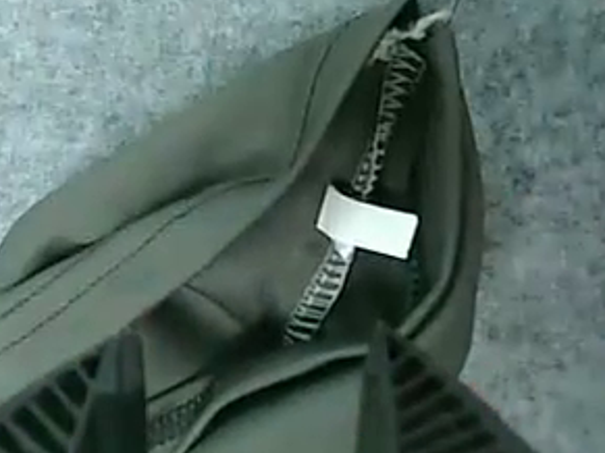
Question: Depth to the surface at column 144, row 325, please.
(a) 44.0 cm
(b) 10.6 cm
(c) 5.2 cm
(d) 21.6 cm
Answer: (d)

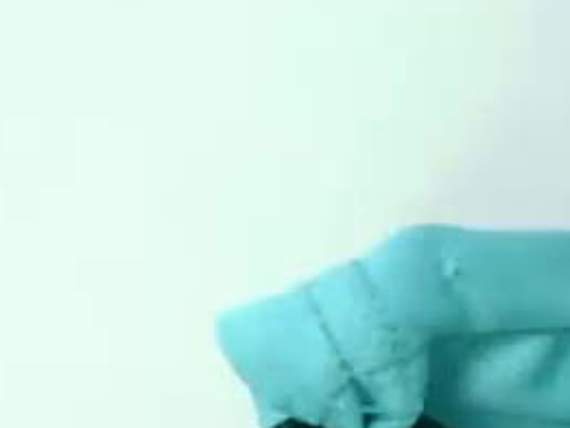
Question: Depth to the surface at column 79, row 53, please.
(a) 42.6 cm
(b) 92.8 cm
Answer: (a)

